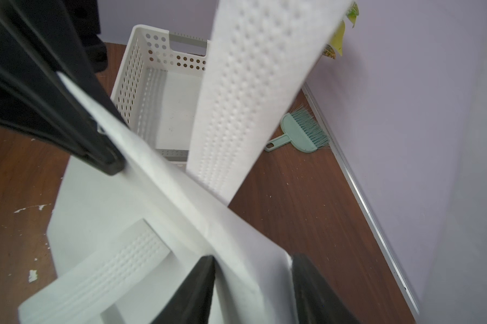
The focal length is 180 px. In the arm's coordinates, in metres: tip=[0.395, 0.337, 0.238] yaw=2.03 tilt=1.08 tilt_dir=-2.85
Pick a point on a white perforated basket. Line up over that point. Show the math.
White perforated basket: at (155, 90)
Spot straight below the gripper: (201, 284)
Gap right in the image ≈ -0.158 m
Gap up in the image ≈ 0.357 m
Image right, in the arm's axes = (cos(yaw), sin(yaw)) = (cos(2.03), sin(2.03)) = (-0.443, 0.896)
Image up, in the arm's axes = (-sin(yaw), cos(yaw)) = (-0.896, -0.443)
Move = gap right * image right + gap up * image up = -0.158 * (-0.443, 0.896) + 0.357 * (-0.896, -0.443) = (-0.250, -0.300) m
Target = tip + move = (0.395, 0.337) + (-0.250, -0.300) = (0.145, 0.037) m
Distance to move = sqrt((-0.250)^2 + (-0.300)^2) = 0.391 m
Lined up before the move (within 0.02 m)? 0.391 >= 0.02, so no
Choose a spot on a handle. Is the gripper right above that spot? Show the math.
Handle: at (282, 139)
Spot straight below the gripper: (201, 284)
Gap right in the image ≈ 0.160 m
Gap up in the image ≈ 0.296 m
Image right, in the arm's axes = (cos(yaw), sin(yaw)) = (cos(2.03), sin(2.03)) = (-0.443, 0.896)
Image up, in the arm's axes = (-sin(yaw), cos(yaw)) = (-0.896, -0.443)
Move = gap right * image right + gap up * image up = 0.160 * (-0.443, 0.896) + 0.296 * (-0.896, -0.443) = (-0.336, 0.012) m
Target = tip + move = (0.395, 0.337) + (-0.336, 0.012) = (0.059, 0.349) m
Distance to move = sqrt((-0.336)^2 + 0.012^2) = 0.336 m
Lined up (within 0.02 m)? 0.336 >= 0.02, so no
